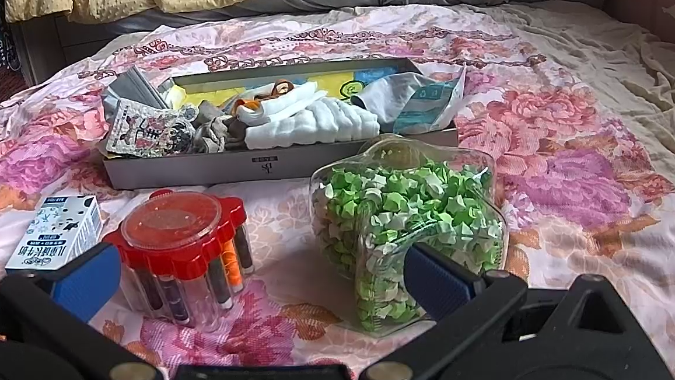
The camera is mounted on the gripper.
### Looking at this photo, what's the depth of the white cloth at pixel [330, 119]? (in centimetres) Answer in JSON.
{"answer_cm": 35.2}

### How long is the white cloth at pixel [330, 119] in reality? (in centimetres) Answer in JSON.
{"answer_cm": 10.3}

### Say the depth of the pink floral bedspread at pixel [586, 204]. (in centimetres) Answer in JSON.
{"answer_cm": 28.7}

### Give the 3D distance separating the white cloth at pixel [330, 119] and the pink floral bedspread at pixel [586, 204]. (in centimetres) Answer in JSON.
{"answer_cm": 22.6}

